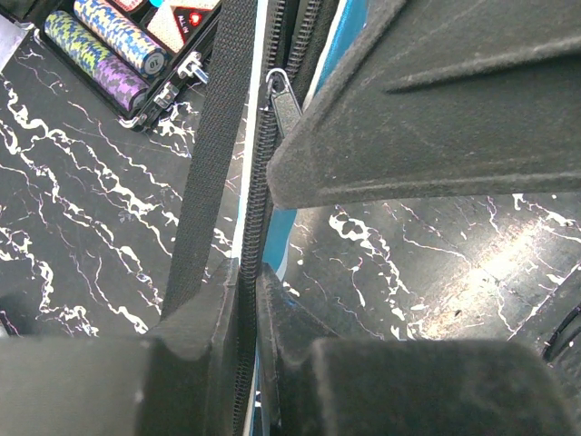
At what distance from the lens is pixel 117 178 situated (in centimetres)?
47.7

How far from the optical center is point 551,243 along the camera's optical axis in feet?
1.279

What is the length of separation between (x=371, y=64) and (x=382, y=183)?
25 millimetres

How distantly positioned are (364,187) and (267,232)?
0.048m

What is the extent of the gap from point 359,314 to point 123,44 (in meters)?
0.403

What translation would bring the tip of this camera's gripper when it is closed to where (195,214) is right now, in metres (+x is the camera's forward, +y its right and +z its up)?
(0.006, -0.021, 0.020)

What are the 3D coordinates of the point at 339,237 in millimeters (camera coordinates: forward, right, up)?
(423, 51, -21)

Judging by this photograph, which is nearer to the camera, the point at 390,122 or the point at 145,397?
the point at 145,397

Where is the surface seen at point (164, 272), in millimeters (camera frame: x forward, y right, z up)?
(453, -149, -65)

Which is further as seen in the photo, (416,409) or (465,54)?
(465,54)

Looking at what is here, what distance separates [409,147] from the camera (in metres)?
0.084

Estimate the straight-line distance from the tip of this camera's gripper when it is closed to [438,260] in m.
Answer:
0.304

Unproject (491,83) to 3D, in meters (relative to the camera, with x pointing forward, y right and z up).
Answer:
(0.076, 0.037, 0.025)

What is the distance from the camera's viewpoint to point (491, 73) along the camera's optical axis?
2.99 inches

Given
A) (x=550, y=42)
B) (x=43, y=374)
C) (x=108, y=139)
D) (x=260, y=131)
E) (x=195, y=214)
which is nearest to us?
(x=43, y=374)

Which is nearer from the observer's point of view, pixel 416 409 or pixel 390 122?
pixel 416 409

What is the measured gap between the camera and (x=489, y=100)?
7.7 cm

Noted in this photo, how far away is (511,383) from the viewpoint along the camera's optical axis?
0.110ft

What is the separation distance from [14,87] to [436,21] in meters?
0.628

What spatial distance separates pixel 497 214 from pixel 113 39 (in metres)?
0.461

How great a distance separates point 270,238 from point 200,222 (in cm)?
3.5

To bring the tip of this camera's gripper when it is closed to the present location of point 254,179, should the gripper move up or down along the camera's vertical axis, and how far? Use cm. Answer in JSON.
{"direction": "up", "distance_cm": 3.1}

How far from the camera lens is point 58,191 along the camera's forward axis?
0.491m

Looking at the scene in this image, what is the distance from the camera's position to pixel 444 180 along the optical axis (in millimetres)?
83

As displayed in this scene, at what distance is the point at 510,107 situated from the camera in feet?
0.252

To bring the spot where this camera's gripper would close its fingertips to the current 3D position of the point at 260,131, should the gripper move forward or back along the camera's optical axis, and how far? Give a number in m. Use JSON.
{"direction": "back", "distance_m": 0.028}

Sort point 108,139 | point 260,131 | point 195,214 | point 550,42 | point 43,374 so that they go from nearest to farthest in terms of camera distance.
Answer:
point 43,374 → point 550,42 → point 260,131 → point 195,214 → point 108,139
